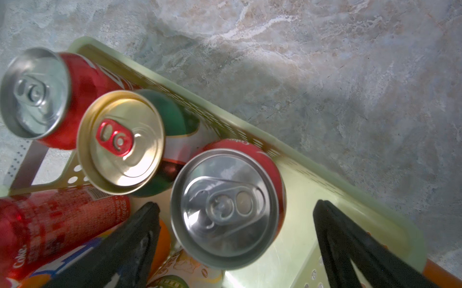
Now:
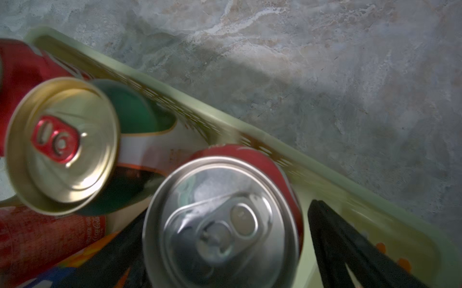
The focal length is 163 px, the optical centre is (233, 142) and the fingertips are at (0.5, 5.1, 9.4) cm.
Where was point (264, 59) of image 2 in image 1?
[275, 65]
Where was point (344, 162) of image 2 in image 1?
[343, 162]
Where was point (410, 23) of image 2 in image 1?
[414, 36]
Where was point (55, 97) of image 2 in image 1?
[112, 104]
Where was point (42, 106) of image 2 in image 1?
[102, 111]
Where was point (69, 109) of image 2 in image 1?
[124, 115]
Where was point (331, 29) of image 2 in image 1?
[339, 39]
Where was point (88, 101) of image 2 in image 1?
[139, 109]
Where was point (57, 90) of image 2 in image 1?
[114, 99]
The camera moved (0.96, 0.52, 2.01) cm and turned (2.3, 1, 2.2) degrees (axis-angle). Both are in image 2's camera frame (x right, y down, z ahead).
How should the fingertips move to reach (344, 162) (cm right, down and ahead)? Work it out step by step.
In image 1: (343, 162)
Lens distortion: small
With the camera's turn undone = (343, 162) rotated by (-2.3, -1, -2.2) degrees = (340, 164)
Shift in x = 340 - 344 = -4 px, too small to triangulate
Depth ≈ 15.9 cm
Right of the camera ≈ 10.8 cm
Down from the camera ≈ 1.8 cm
Offset = (right, down, depth) - fingertips = (10.8, 1.8, 15.9) - (0.5, 5.1, 9.4) = (10.3, -3.3, 6.5) cm
Between the fingers? no
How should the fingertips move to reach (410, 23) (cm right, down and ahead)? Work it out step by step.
In image 1: (414, 36)
Lens distortion: small
With the camera's turn undone = (414, 36) rotated by (-2.3, -1, -2.2) degrees = (400, 40)
Shift in y = 40 - 23 = 17 px
Pixels from centre = 40 - 142 = -102 px
Depth = (focal length × move down - pixels from centre × move ahead) / shift = (163 × 0.52 - (-102) × 2.01) / 17 = (84.76 - (-205.02)) / 17 = 289.78 / 17 = 17.0 cm
Right of the camera ≈ 18.6 cm
Down from the camera ≈ -11.7 cm
Offset = (right, down, depth) - fingertips = (18.6, -11.7, 17.0) - (0.5, 5.1, 9.4) = (18.1, -16.8, 7.6) cm
Between the fingers? no
